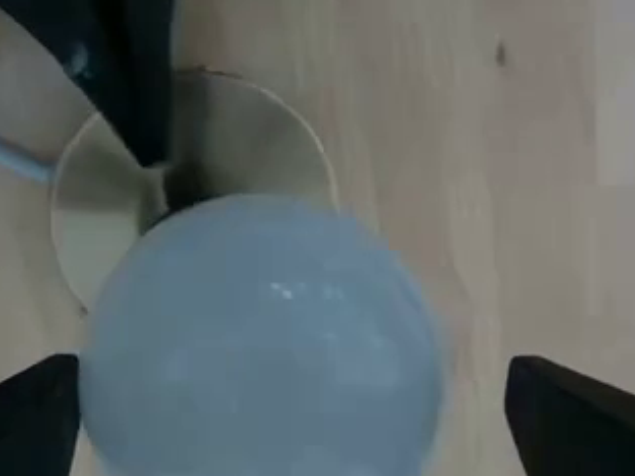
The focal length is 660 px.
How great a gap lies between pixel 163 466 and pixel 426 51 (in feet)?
0.591

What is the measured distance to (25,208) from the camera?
21.6cm

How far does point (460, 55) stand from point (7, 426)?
8.10 inches

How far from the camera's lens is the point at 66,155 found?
214 mm

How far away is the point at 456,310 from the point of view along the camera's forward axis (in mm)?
266

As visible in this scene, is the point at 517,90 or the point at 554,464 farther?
the point at 517,90

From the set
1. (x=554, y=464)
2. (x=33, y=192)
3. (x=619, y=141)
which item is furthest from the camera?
(x=619, y=141)

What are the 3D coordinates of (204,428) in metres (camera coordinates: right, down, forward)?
(-0.018, 0.029, 0.100)

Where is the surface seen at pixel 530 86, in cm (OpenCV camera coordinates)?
(7.5, -5.4, 25.0)

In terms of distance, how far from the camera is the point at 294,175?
0.774ft

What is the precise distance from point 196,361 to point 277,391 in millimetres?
13

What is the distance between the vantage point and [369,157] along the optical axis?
242 mm

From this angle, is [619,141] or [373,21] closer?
[373,21]

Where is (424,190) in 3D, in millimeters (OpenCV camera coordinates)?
(38, -17, 250)

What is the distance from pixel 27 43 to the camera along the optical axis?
0.204 m

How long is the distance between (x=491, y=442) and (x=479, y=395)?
0.078 ft

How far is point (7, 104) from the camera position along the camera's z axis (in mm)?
207

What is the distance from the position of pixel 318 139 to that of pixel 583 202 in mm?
107

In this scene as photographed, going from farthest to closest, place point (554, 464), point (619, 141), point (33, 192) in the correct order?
point (619, 141) → point (33, 192) → point (554, 464)

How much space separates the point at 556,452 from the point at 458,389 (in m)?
0.184

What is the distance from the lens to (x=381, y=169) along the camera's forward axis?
0.244 metres

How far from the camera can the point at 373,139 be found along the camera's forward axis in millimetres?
240
